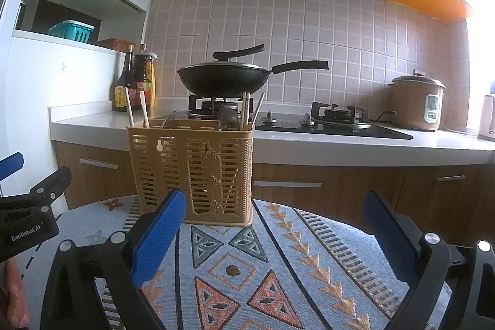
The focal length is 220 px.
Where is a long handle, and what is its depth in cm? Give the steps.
Pixel: (303, 64)
Endpoints: (271, 69), (328, 64)
Apparent size = √((328 − 271)² + (69 − 64)²) = 57 px
Actual size ≈ 17.0 cm
Depth = focal length × actual size / apparent size = 220 × 17.0 / 57 = 65.6 cm
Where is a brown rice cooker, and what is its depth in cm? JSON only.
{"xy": [415, 94], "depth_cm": 80.2}
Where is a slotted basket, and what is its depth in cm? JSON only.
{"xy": [197, 158], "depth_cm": 27.0}
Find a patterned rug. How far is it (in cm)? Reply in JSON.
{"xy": [299, 286], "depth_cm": 19.3}
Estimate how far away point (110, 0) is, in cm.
61.9
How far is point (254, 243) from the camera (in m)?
0.264
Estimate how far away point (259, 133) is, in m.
0.462
